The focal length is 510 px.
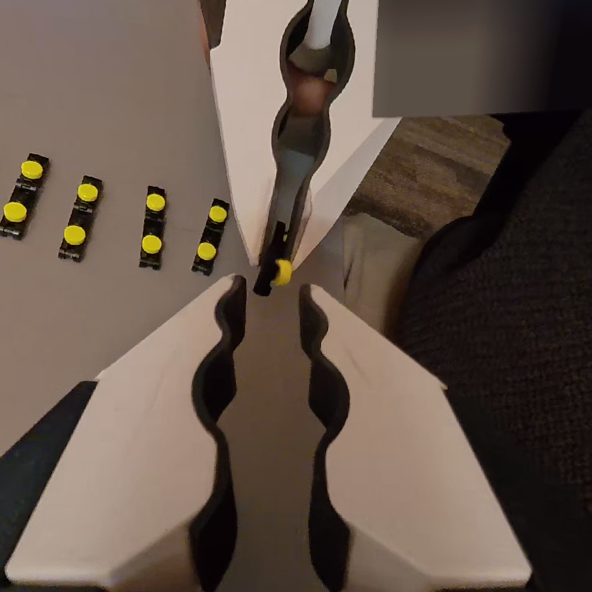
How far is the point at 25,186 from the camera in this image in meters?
0.211

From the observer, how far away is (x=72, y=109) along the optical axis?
0.827 feet

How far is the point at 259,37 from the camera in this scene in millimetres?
158

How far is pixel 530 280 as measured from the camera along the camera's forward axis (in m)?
0.219

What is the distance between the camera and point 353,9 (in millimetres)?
164

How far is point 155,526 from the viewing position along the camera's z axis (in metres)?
0.066

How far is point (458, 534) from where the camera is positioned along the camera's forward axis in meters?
0.067
